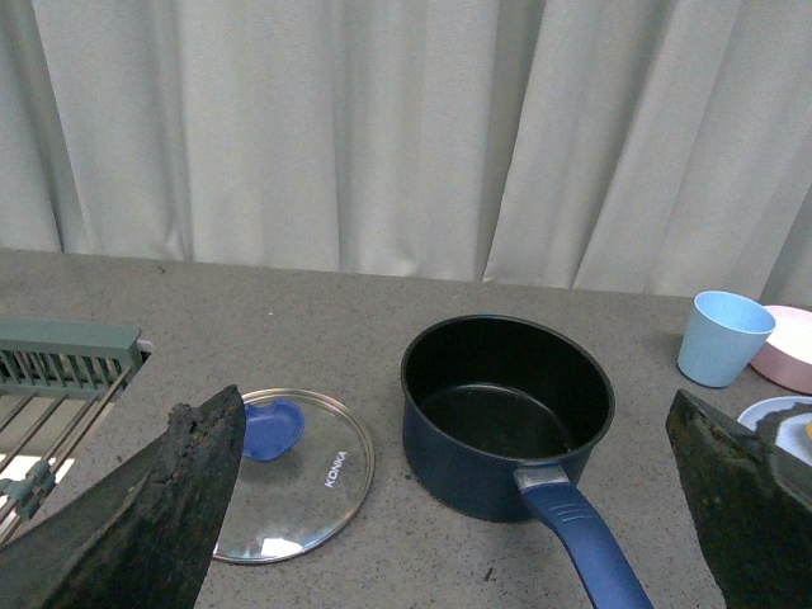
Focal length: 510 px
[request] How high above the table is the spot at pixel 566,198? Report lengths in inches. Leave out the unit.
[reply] 5
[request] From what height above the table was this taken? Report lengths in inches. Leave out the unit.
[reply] 14
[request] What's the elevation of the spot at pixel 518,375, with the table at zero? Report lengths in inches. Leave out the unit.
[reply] 1
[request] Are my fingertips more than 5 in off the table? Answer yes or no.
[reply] yes
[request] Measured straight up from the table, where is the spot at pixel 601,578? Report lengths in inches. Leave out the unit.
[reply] 4
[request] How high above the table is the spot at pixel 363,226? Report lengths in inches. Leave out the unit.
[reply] 3
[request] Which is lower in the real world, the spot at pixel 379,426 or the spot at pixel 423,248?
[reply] spot at pixel 379,426
